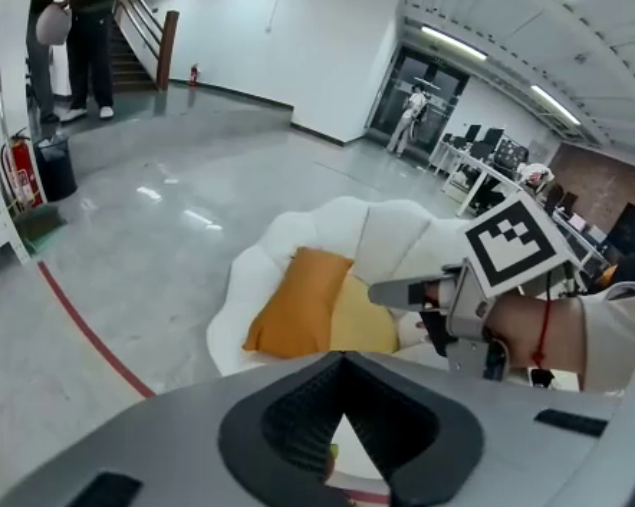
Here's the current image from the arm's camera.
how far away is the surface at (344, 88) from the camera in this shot Approx. 2.85 m
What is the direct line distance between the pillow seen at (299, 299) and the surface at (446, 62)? Approx. 6.11 m
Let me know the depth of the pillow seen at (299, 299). Approx. 0.47 m
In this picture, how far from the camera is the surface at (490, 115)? Approx. 3.55 m
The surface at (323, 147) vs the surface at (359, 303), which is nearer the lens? The surface at (359, 303)
